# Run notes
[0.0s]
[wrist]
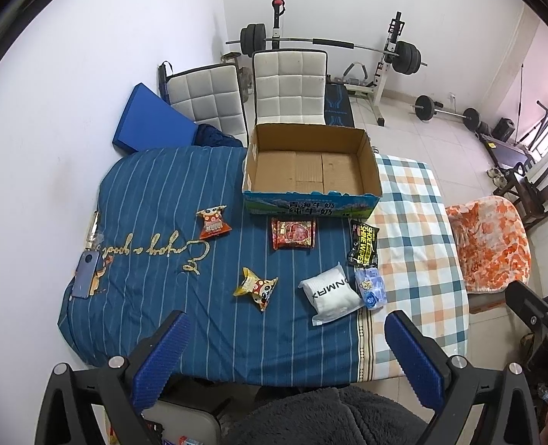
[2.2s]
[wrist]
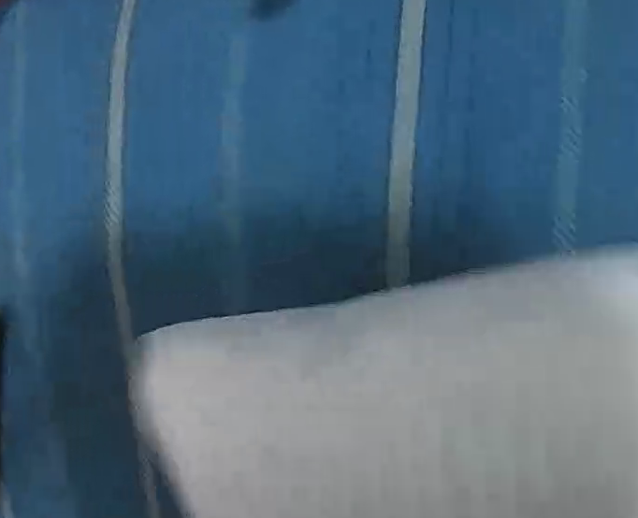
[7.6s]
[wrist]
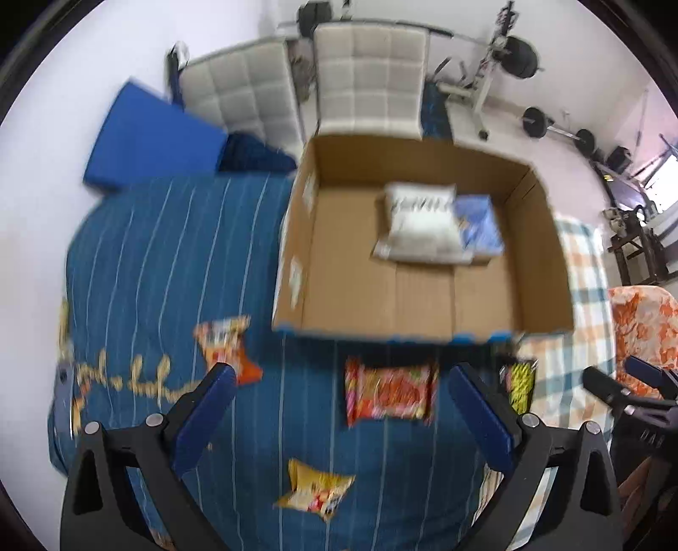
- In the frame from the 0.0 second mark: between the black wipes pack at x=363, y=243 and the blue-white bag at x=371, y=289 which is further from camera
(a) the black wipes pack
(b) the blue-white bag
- a
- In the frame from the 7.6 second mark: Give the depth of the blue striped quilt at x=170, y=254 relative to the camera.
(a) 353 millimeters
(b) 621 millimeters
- a
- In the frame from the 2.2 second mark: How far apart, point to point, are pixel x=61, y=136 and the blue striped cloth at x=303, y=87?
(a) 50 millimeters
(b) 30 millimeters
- a
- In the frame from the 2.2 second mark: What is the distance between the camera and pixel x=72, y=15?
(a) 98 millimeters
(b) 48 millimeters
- a
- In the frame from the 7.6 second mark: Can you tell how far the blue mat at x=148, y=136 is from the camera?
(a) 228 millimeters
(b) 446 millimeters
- b
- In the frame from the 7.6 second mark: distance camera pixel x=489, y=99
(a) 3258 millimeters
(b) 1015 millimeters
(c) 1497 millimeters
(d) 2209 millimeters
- c
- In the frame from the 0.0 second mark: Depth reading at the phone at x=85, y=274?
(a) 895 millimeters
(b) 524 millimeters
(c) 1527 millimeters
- b
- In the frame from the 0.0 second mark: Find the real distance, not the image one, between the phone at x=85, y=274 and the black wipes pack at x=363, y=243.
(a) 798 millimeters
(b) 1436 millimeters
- a
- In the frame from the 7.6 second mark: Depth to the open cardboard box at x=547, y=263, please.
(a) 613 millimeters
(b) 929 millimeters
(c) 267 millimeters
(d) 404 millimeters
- c
